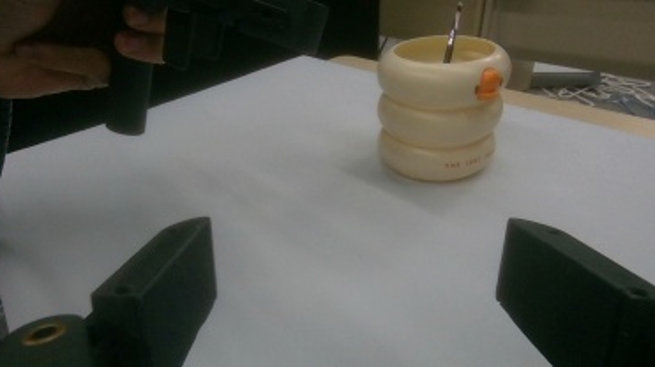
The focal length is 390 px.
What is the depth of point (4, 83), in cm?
21.4
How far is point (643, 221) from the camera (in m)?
0.273
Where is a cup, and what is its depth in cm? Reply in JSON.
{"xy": [438, 101], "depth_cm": 28.1}
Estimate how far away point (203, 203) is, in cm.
33.6
